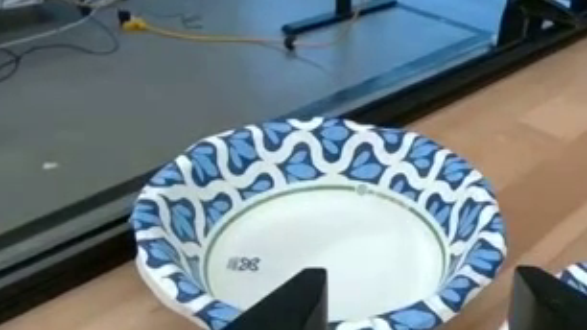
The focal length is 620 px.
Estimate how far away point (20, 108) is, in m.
2.15
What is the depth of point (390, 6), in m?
3.19
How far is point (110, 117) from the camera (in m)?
2.11
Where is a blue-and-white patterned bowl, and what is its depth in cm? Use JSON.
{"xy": [328, 192], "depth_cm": 37.3}
